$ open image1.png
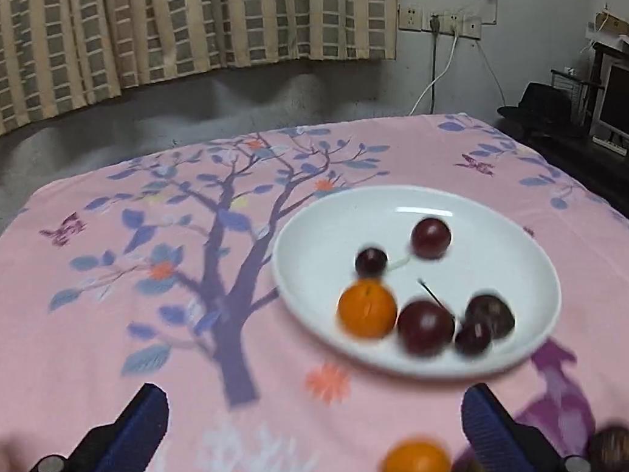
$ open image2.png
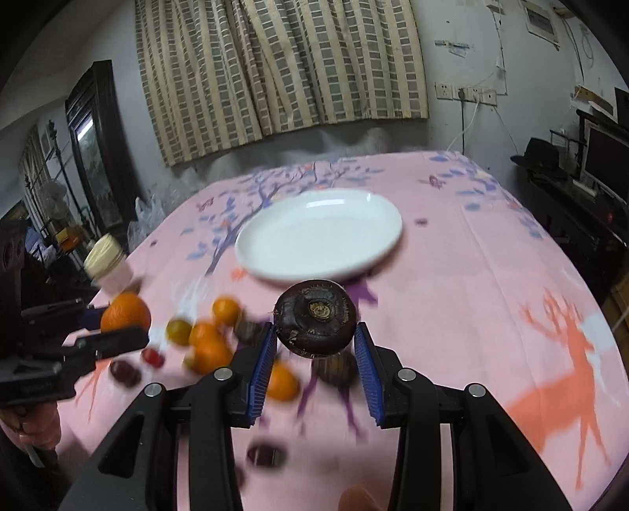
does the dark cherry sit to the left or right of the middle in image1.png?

right

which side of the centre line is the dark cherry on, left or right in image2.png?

left

